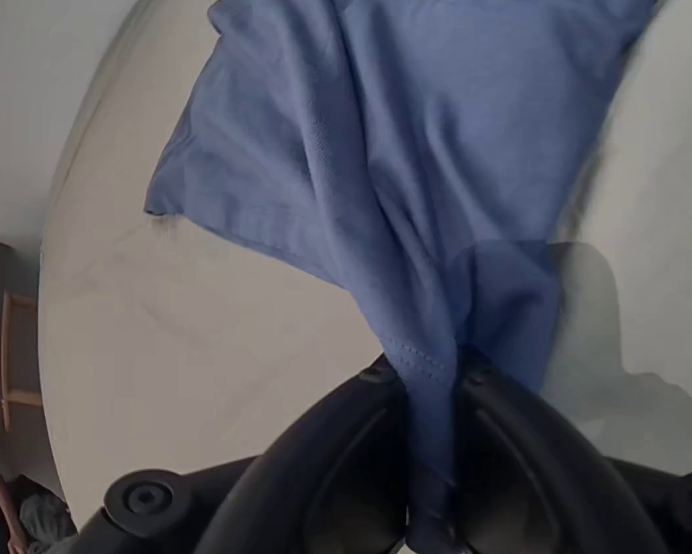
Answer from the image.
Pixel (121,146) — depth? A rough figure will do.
48cm.

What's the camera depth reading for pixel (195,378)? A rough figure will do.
25cm.

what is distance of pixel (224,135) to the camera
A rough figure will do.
24cm.

